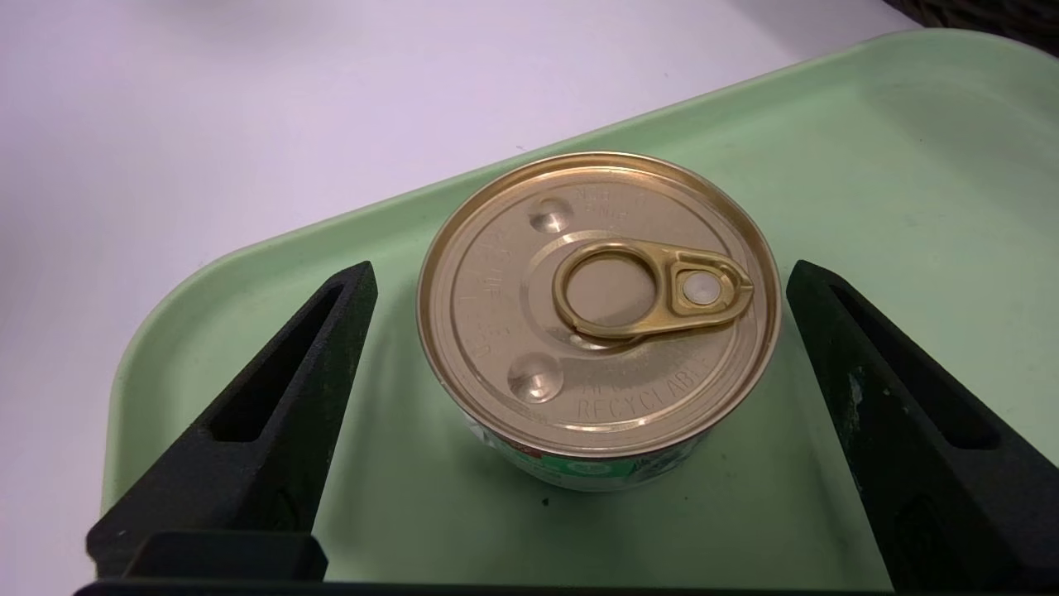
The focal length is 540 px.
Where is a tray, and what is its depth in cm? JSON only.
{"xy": [880, 150], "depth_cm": 15.9}
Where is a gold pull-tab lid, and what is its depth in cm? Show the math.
Position in the image: (704, 288)
Opposite edges: (553, 288), (752, 288)
Size in the image = 752 − 553 = 199 px
Real size ≈ 3.6 cm
Depth = focal length × real size / size in the image = 540 × 3.6 / 199 = 9.8 cm
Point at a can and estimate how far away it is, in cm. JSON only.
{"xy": [597, 299], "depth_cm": 10.1}
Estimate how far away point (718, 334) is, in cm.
9.4
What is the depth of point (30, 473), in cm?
13.2
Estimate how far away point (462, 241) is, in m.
0.11
